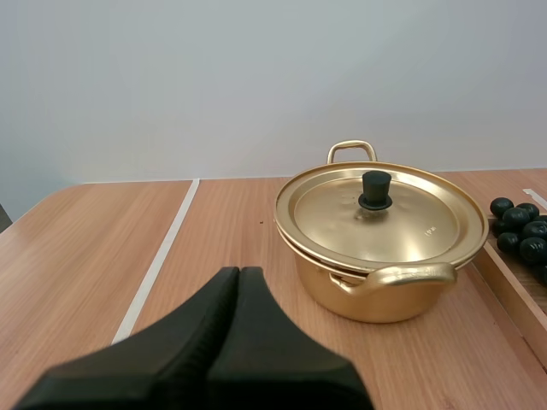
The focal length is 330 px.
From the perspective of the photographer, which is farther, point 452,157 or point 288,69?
point 452,157

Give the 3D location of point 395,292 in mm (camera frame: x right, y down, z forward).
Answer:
(80, 62, 230)

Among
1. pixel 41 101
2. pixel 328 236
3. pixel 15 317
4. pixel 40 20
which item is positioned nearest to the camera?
pixel 328 236

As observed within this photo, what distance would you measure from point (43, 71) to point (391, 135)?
469mm

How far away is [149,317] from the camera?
0.928ft

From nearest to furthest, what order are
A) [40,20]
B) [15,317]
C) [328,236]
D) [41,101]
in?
[328,236]
[15,317]
[40,20]
[41,101]

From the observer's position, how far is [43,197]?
1.756ft

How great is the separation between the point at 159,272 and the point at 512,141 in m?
0.487

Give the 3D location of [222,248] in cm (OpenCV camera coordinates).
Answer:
(-6.2, 4.9, 36.0)

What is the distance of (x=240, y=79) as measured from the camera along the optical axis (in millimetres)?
425

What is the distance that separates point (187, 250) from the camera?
1.182 feet

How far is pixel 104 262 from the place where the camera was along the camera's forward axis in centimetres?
35.0

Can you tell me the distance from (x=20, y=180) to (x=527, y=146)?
75.9 cm

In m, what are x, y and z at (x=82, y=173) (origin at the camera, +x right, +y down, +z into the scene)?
(-0.304, -0.047, 0.508)

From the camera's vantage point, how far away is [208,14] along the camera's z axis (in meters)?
0.385

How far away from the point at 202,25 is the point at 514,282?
0.413m

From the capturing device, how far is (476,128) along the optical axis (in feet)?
1.479

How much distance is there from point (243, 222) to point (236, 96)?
6.64 inches

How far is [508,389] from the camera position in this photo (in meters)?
0.217

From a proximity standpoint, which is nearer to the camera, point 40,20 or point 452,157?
point 40,20

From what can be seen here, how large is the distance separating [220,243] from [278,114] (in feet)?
0.634

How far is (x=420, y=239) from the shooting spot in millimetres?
242
